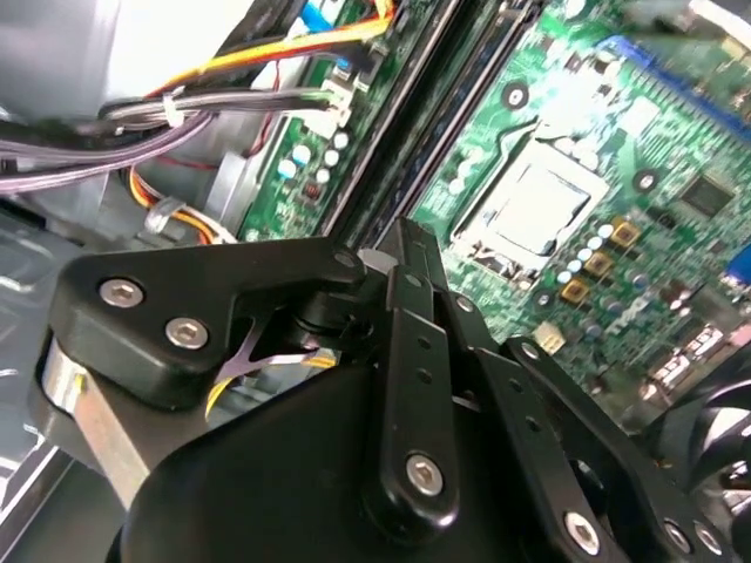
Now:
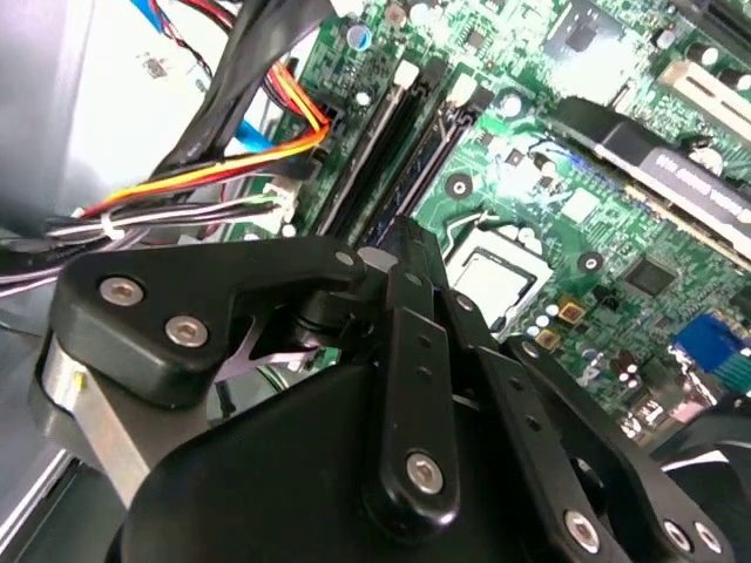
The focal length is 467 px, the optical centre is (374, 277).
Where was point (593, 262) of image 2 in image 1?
[648, 180]
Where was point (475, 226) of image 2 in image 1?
[531, 139]
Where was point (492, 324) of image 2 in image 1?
[540, 249]
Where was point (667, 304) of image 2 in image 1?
[722, 227]
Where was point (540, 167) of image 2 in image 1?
[600, 73]
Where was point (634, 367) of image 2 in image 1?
[686, 295]
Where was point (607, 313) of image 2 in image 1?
[660, 237]
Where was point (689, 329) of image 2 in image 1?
[744, 254]
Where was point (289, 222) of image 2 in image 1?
[343, 128]
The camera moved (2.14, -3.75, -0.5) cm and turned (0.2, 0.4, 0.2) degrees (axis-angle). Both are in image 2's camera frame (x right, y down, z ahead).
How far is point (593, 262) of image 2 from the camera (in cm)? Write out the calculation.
Same point in image 1: (648, 180)
Lens distortion: small
Corrected for the turn = (648, 180) rotated by (-0.2, -0.4, -0.2) degrees = (643, 181)
Disparity in y = 181 − 262 = -81 px
Pixels from centre = 181 − 277 = -96 px
Depth = (focal length × move down − pixels from centre × move ahead) / disparity = (467 × (-3.75) − (-96) × (-0.5)) / (-81) = (-1751.25 − 48) / (-81) = -1799.25 / (-81) = 22.2 cm
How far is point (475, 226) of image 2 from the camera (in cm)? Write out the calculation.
Same point in image 1: (531, 139)
Lens distortion: small
Corrected for the turn = (531, 139) rotated by (-0.2, -0.4, -0.2) degrees = (527, 141)
Disparity in y = 141 − 226 = -85 px
Pixels from centre = 141 − 277 = -136 px
Depth = (focal length × move down − pixels from centre × move ahead) / disparity = (467 × (-3.75) − (-136) × (-0.5)) / (-85) = (-1751.25 − 68) / (-85) = -1819.25 / (-85) = 21.4 cm
